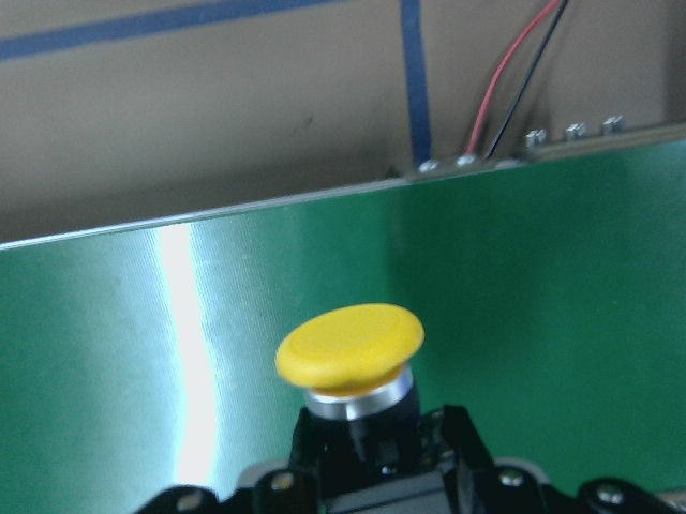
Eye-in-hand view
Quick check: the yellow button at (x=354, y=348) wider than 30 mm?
yes
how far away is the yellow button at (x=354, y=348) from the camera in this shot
143 mm
